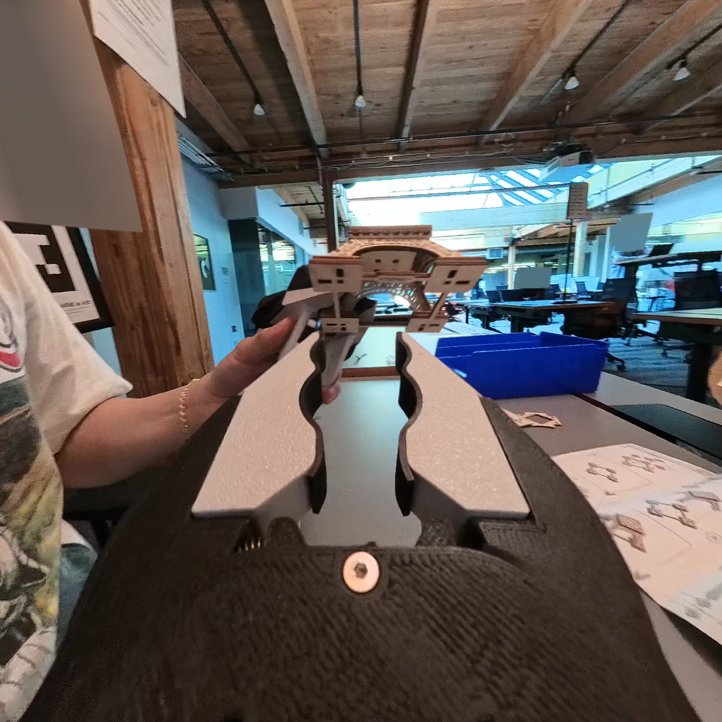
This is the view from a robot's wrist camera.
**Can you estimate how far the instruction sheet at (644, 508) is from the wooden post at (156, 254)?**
968 mm

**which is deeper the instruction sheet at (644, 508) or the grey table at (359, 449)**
The grey table

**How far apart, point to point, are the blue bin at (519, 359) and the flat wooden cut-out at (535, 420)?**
129 mm

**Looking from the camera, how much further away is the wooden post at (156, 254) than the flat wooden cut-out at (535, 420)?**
234 mm

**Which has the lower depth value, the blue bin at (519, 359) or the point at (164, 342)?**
The blue bin at (519, 359)

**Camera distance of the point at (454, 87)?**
3671 mm

